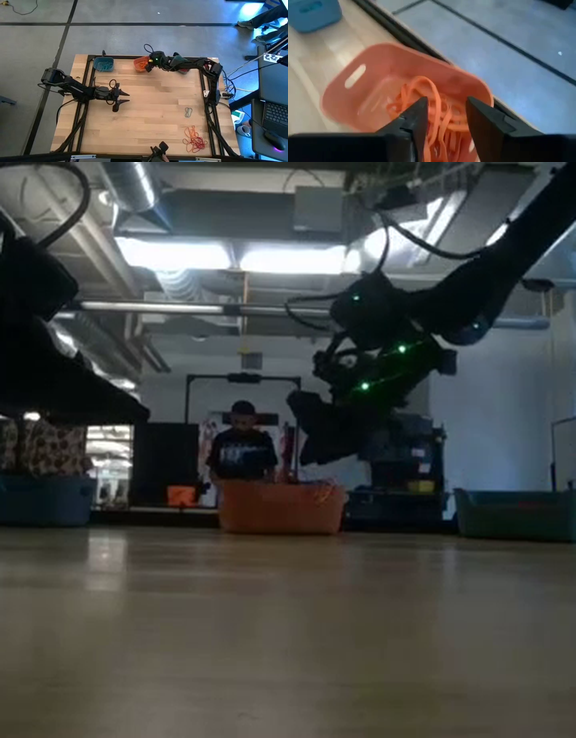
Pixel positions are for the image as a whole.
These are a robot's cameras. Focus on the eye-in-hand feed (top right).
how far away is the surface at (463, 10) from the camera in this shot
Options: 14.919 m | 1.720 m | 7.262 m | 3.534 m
1.720 m
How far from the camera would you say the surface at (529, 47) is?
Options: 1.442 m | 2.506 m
1.442 m
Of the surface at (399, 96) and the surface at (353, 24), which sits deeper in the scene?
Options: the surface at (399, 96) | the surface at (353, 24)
the surface at (353, 24)
